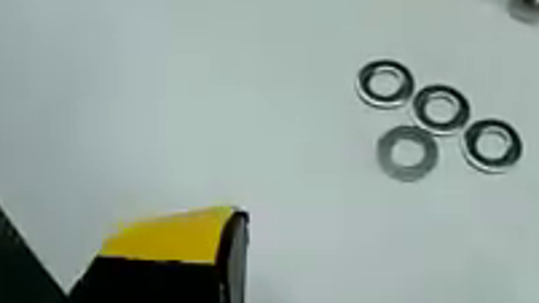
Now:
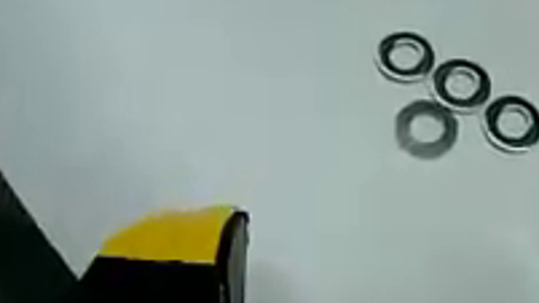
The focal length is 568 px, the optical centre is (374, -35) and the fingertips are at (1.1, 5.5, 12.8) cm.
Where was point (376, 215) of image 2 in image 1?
[363, 235]
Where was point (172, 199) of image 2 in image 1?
[167, 208]
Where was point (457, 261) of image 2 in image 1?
[444, 279]
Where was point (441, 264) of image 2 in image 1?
[427, 280]
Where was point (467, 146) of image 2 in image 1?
[448, 168]
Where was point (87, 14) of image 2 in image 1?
[73, 47]
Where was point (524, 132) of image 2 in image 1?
[503, 153]
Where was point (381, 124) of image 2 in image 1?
[363, 148]
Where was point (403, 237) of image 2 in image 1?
[389, 255]
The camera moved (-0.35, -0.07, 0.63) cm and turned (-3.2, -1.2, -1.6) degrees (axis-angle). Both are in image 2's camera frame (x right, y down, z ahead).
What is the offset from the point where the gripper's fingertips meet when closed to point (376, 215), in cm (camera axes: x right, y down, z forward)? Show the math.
Same point in image 1: (363, 235)
Lens distortion: too large to triangulate
Depth by eye ≈ 15.4 cm
Right of the camera ≈ 0.1 cm
Down from the camera ≈ 7.3 cm
Offset = (right, down, depth) − fingertips = (0.1, 7.3, 15.4) − (1.1, 5.5, 12.8) = (-1.0, 1.8, 2.6) cm
Between the fingers? no
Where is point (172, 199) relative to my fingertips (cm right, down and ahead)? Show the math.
Same point in image 1: (167, 208)
Lens distortion: too large to triangulate
Depth by eye ≈ 15.6 cm
Right of the camera ≈ -6.2 cm
Down from the camera ≈ 7.2 cm
Offset = (right, down, depth) − fingertips = (-6.2, 7.2, 15.6) − (1.1, 5.5, 12.8) = (-7.3, 1.7, 2.8) cm
Between the fingers? no
